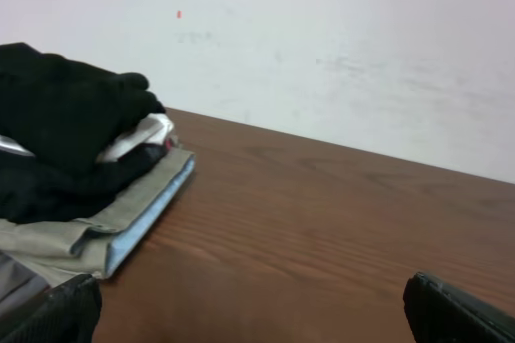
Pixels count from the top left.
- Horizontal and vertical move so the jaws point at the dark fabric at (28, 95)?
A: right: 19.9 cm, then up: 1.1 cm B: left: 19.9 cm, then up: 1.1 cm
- B
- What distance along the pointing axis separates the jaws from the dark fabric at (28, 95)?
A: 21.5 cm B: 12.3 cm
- A
